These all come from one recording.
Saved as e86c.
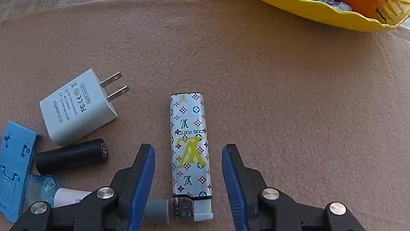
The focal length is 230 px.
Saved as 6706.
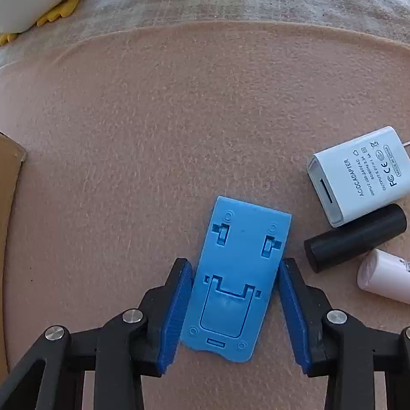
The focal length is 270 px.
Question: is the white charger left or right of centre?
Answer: right

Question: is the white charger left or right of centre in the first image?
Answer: left

